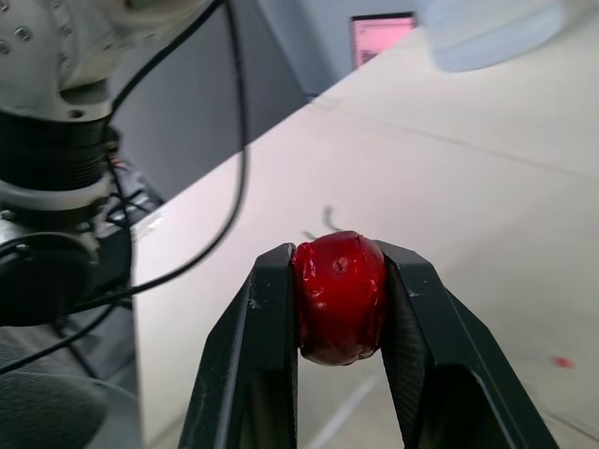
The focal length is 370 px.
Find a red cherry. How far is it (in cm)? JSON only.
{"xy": [340, 267], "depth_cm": 7.7}
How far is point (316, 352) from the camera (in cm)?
7.8
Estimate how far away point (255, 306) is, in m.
0.067
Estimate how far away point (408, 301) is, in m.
0.067
